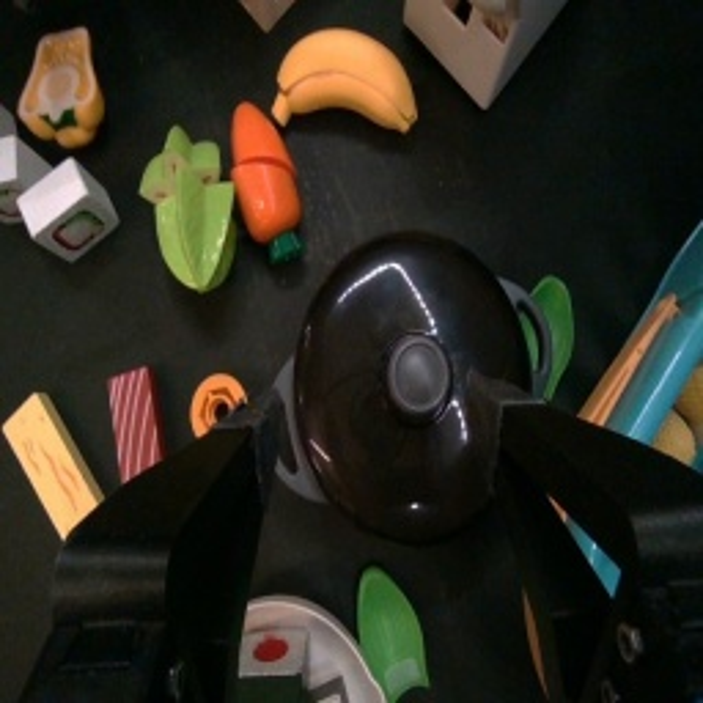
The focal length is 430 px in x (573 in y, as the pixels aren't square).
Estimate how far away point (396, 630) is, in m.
0.240
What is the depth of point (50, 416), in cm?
25.8
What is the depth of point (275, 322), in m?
0.271
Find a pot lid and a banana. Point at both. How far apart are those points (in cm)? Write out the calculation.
Pot lid: at (388, 429), depth ≈ 19.0 cm
Banana: at (336, 67), depth ≈ 26.5 cm
Gap in the image plane ≈ 16.0 cm
Depth gap = 26.5 − 19.0 = 7.5 cm
Total distance = √(gap in the image plane² + depth gap²) = √(16.0² + 7.5²) = 17.7 cm
